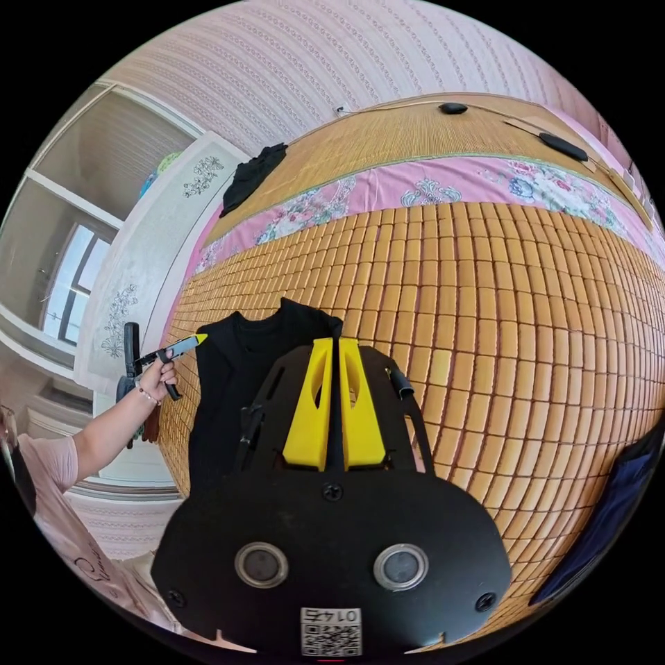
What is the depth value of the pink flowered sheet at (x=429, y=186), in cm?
That's 27 centimeters.
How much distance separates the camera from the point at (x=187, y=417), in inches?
Maybe 17 inches.
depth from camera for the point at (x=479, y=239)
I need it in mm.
Looks like 202 millimeters.
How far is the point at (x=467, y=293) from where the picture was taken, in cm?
19 centimeters or so.
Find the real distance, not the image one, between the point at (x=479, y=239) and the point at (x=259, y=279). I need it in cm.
About 43 centimeters.
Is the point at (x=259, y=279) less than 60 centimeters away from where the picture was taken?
Yes
